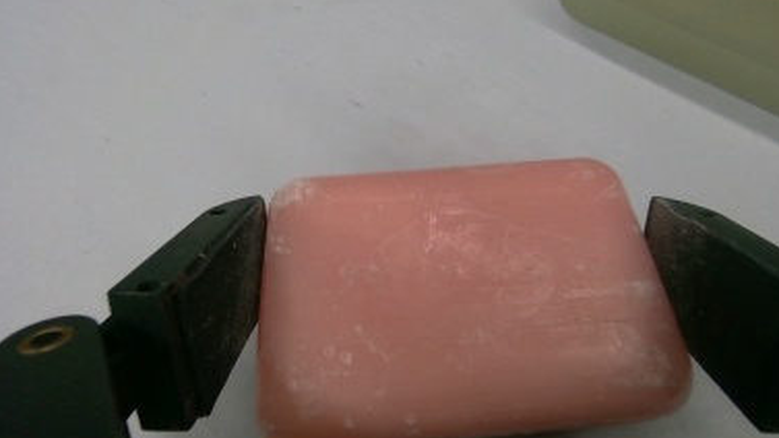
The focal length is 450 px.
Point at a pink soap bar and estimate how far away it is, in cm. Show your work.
Position in the image: (468, 321)
Edge pixels: (261, 318), (663, 289)
Span in the image = sqrt((663 - 261)^2 + (318 - 289)^2) = 403 px
Real span: about 6.5 cm
Depth = focal length * real span / span in the image = 450 * 6.5 / 403 = 7.3 cm
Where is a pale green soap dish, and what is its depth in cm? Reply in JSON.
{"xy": [740, 17], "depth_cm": 12.8}
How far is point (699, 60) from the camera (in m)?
0.143
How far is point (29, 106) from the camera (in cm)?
14.0
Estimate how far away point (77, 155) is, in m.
0.131
